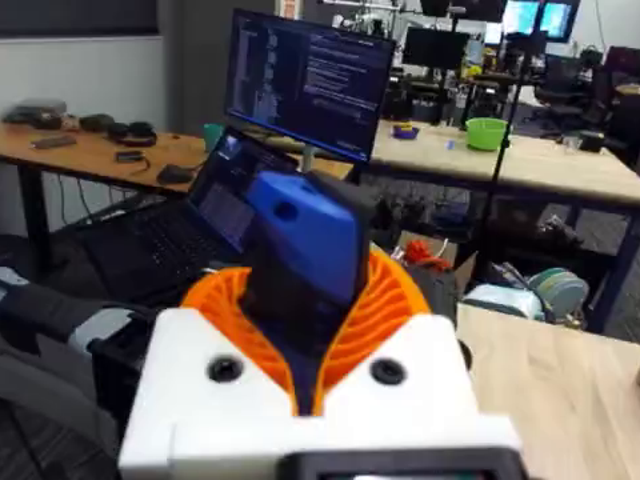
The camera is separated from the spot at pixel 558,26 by nineteen feet.
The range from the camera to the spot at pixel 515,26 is nineteen feet.
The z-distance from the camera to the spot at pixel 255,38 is five feet.
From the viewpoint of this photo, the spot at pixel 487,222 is seven feet away.
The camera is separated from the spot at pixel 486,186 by seven feet.
